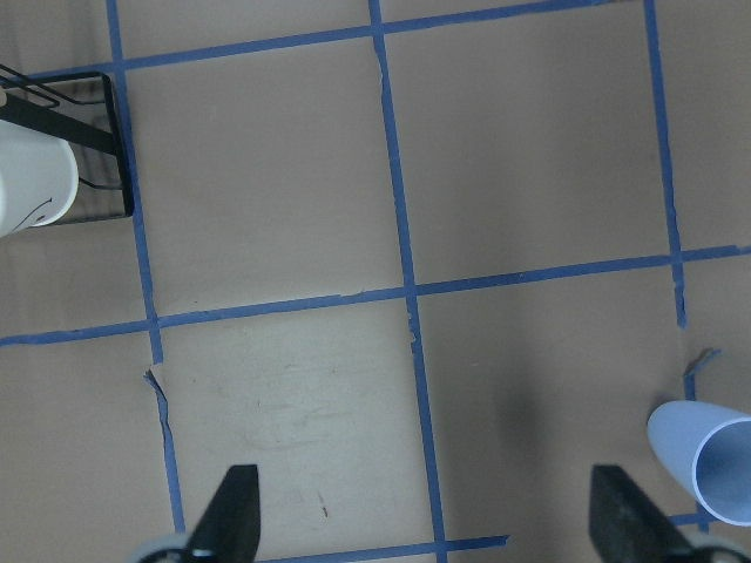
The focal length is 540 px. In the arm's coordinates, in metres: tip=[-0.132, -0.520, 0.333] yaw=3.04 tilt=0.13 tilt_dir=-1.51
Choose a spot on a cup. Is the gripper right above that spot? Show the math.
Cup: pixel (699, 440)
Where the gripper would land: (403, 352)
Offset right in the picture ≈ 0.216 m
Offset up in the picture ≈ -0.058 m
Picture right, in the arm's axes = (cos(yaw), sin(yaw)) = (cos(3.04), sin(3.04)) = (-0.995, 0.101)
Picture up, in the arm's axes = (-sin(yaw), cos(yaw)) = (-0.101, -0.995)
Move = offset right · picture right + offset up · picture up = 0.216 · (-0.995, 0.101) + (-0.058) · (-0.101, -0.995) = (-0.209, 0.080) m
New position = tip + move = (-0.132, -0.520) + (-0.209, 0.080) = (-0.341, -0.440) m
Length of the move = √((-0.209)² + 0.080²) = 0.224 m
Lined up (within 0.02 m)? 0.224 ≥ 0.02, so no
